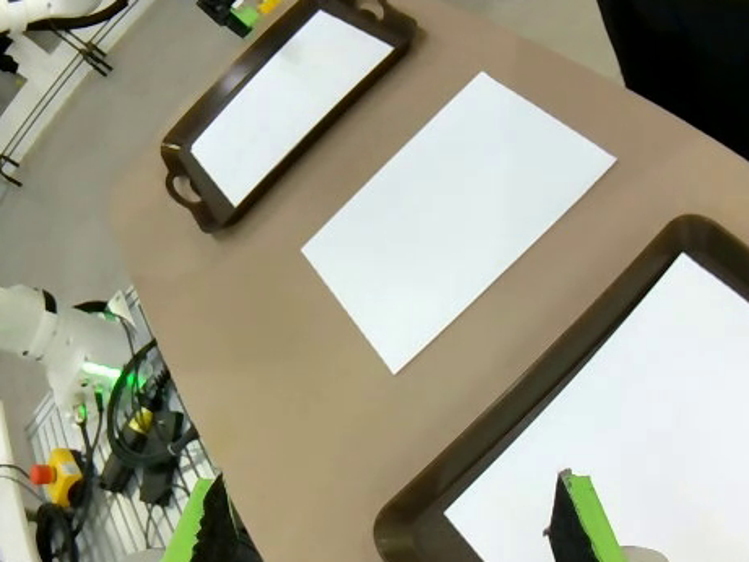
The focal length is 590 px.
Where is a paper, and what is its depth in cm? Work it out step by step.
Pixel: (493, 169)
Opposite edges: (348, 312), (549, 116)
Span in the image = √((549 − 348)² + (312 − 116)²) = 281 px
Actual span ≈ 29.4 cm
Depth = focal length × actual span ÷ span in the image = 590 × 29.4 ÷ 281 = 61.7 cm
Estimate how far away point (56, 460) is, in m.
0.92
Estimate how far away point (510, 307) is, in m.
0.52
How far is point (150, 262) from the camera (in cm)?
82.4
